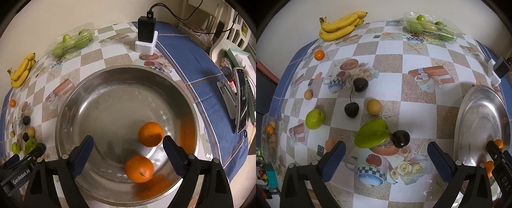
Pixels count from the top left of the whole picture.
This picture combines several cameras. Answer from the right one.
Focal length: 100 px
Operator: Check whether the dark plum at x=401, y=138 measures more than 0.64 inches from side to side. Answer yes or no.
Robot: Yes.
Operator: I'm trying to tell which is farther from the camera, the small orange at x=319, y=54 or the green apple at x=314, y=119.
Robot: small orange
